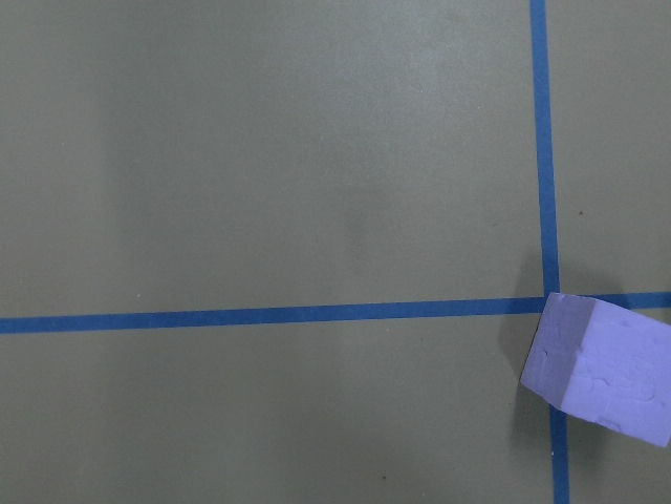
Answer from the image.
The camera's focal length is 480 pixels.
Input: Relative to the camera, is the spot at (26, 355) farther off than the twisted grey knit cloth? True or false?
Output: I don't see the twisted grey knit cloth anywhere in the frame.
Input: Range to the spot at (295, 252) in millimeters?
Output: 310 millimeters
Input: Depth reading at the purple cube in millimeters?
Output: 246 millimeters
